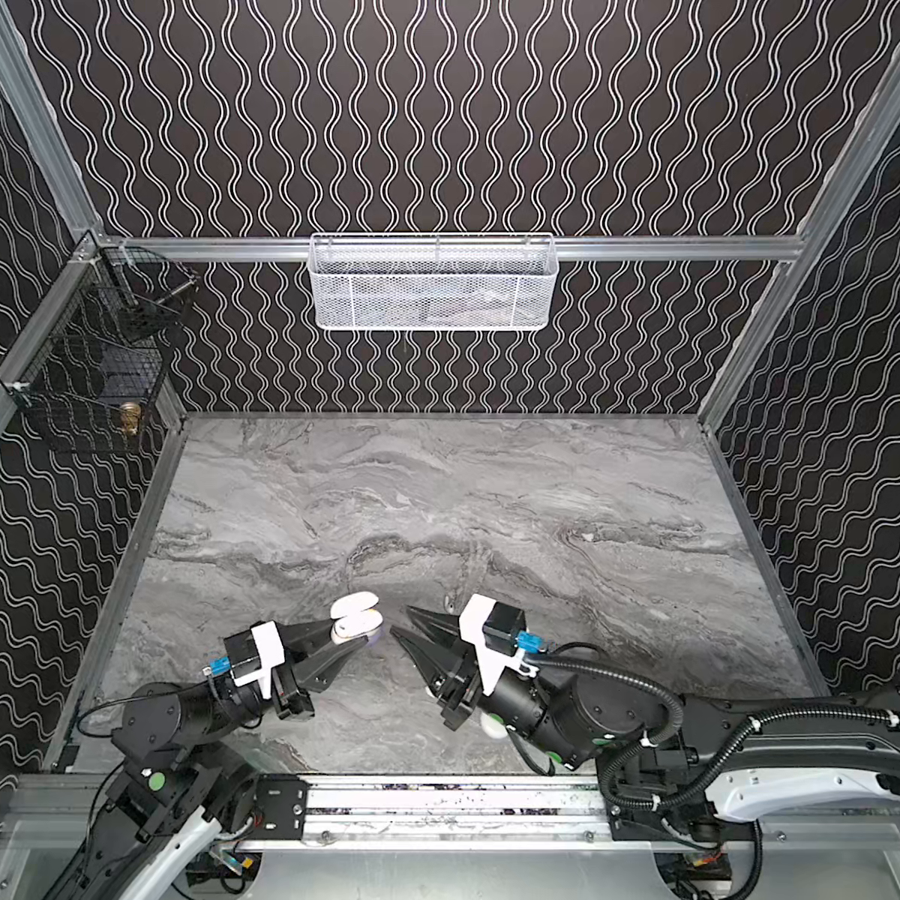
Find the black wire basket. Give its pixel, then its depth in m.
(109, 334), 1.018 m
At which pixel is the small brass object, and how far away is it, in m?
(130, 411), 0.834 m
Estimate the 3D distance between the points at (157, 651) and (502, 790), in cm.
57.4
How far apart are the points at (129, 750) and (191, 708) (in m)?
0.065
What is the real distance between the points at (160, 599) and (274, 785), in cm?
38.1
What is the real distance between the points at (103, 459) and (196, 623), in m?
0.342
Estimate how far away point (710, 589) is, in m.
0.975
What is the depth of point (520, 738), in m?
0.495
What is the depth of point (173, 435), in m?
1.269
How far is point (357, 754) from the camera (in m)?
0.810
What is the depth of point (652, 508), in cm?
108.1
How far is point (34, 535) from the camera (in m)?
0.807
